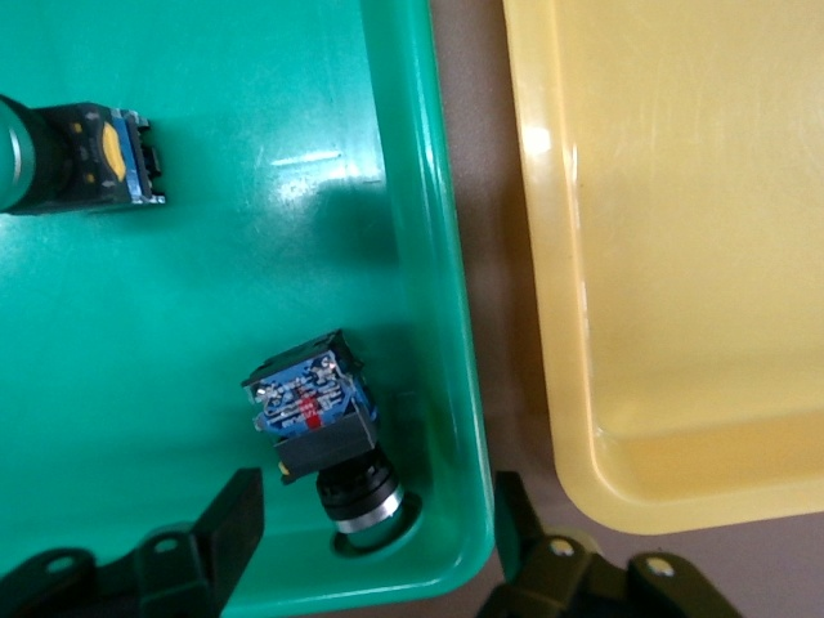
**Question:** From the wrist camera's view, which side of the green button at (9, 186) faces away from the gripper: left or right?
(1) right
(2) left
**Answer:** (2)

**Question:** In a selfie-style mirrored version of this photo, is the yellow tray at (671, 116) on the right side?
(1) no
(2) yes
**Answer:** (1)

